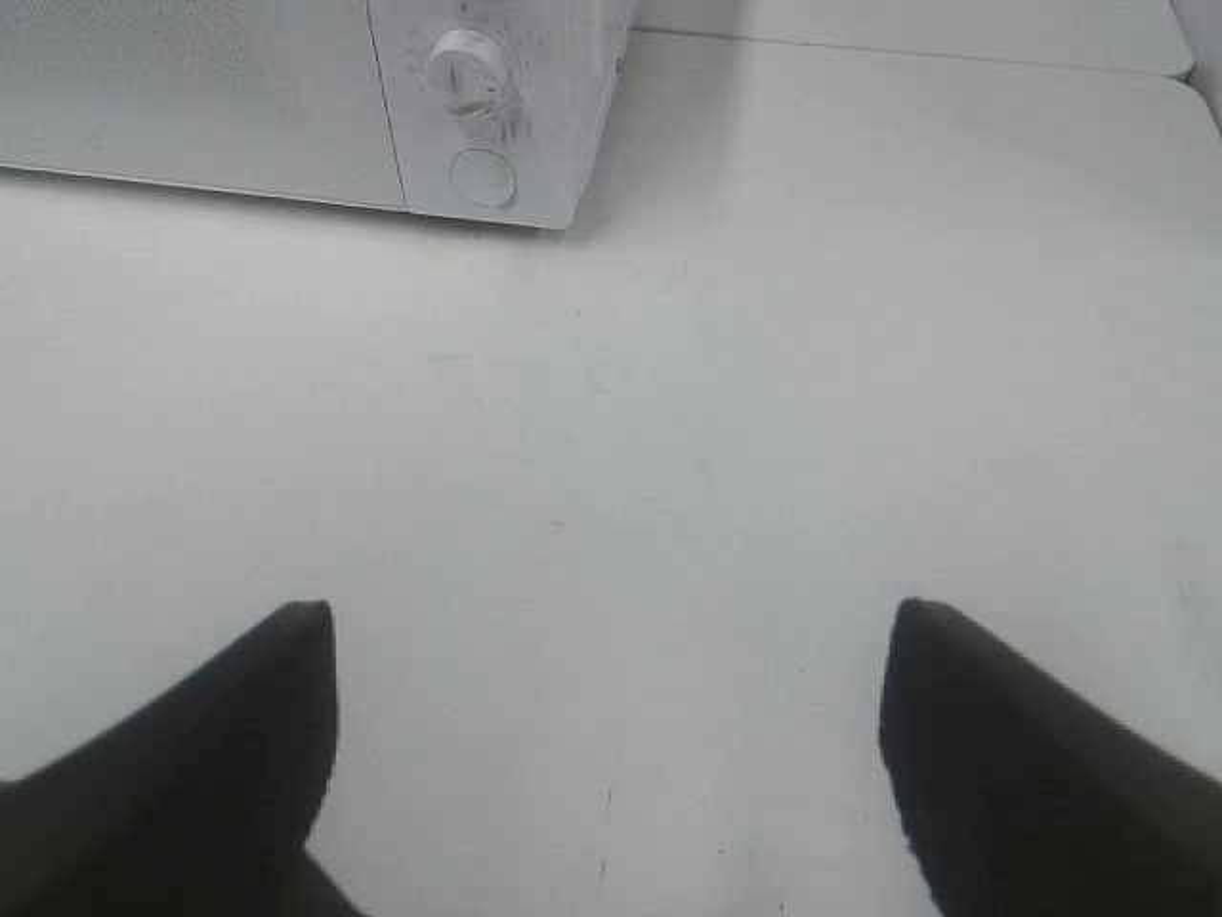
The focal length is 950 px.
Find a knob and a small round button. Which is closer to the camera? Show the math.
Knob: pixel (468, 71), depth ≈ 43.6 cm
Small round button: pixel (485, 180), depth ≈ 50.3 cm
Depths: 43.6 < 50.3
Closer: knob
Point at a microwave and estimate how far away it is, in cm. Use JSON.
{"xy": [461, 109], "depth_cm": 45.2}
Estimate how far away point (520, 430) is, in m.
0.453
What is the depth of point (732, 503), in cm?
42.7
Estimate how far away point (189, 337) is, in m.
0.491
